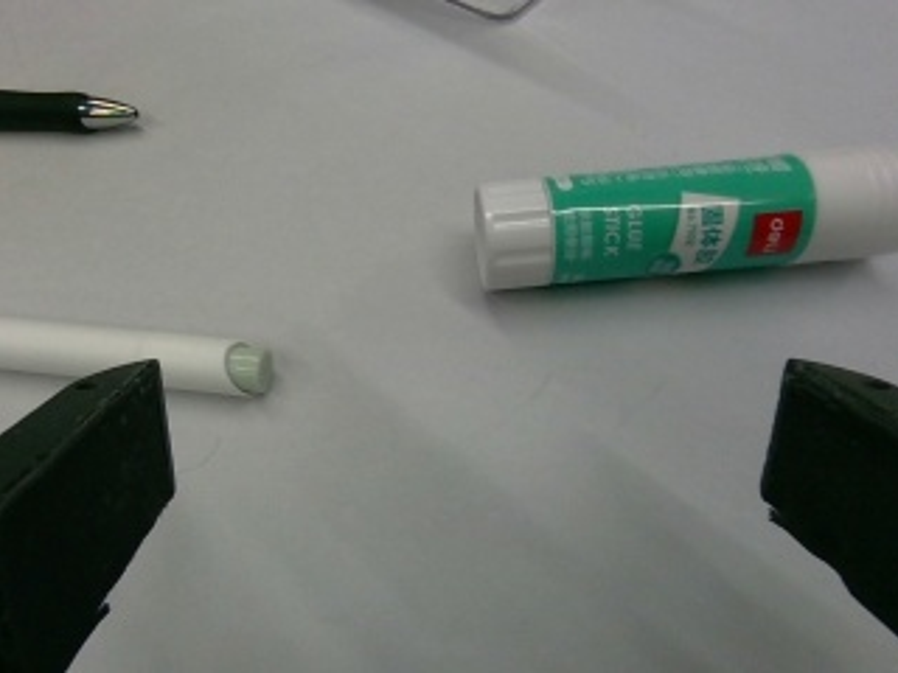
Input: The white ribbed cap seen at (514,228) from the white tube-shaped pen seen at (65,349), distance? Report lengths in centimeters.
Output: 10.4 cm.
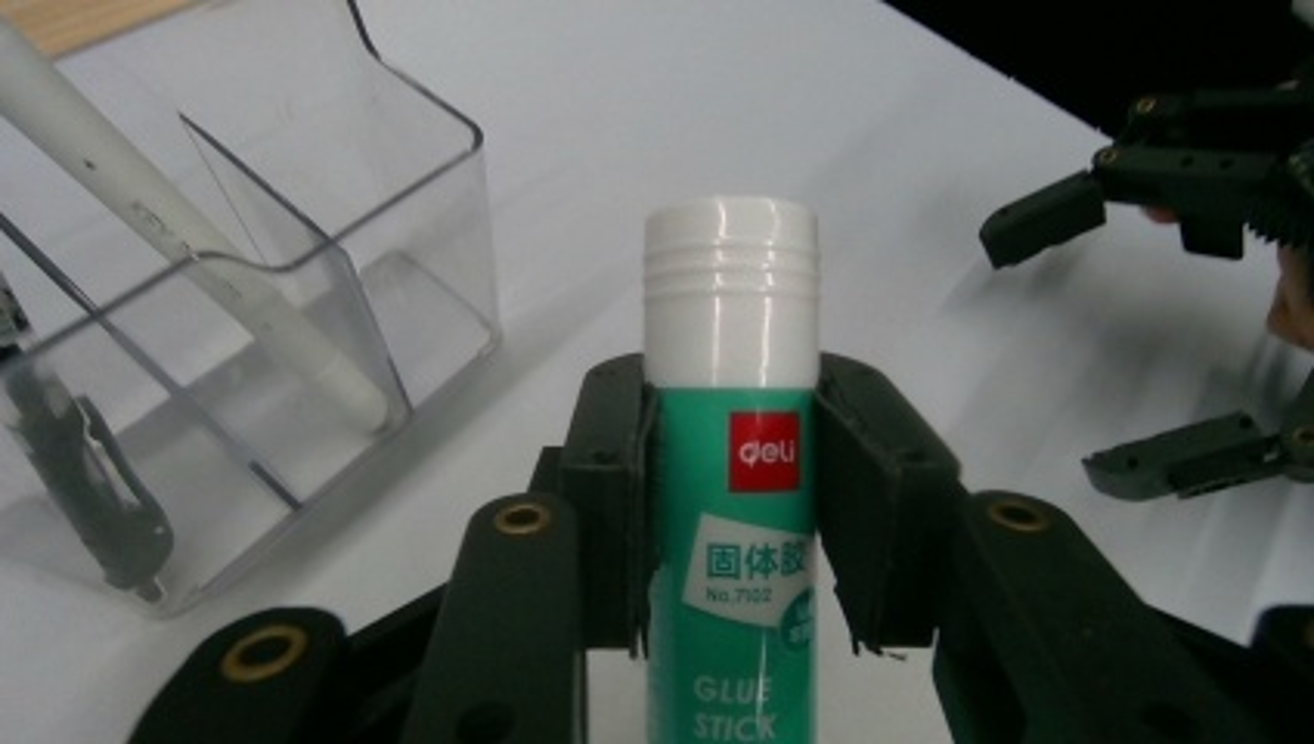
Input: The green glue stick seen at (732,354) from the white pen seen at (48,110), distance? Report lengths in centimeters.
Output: 13.8 cm.
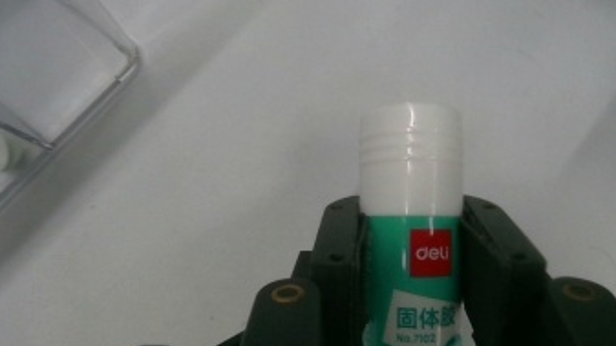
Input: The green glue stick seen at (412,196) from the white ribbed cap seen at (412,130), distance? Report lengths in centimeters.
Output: 1.4 cm.
